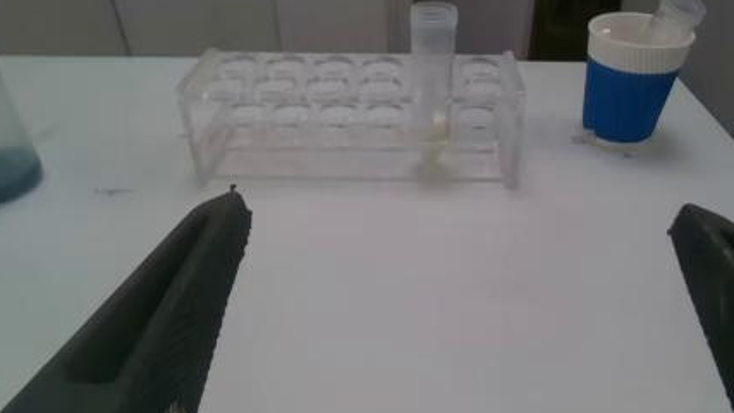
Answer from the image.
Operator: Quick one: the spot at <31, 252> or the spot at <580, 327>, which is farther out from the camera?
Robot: the spot at <31, 252>
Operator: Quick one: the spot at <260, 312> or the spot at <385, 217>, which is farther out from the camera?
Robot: the spot at <385, 217>
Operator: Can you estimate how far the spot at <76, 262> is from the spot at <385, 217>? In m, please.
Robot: 0.198 metres
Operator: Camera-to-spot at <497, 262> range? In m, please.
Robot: I'd say 0.341 metres.
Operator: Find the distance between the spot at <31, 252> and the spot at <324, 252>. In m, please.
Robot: Roughly 0.187 metres in a straight line.
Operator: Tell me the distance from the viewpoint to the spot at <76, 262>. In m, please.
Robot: Close to 0.362 metres.
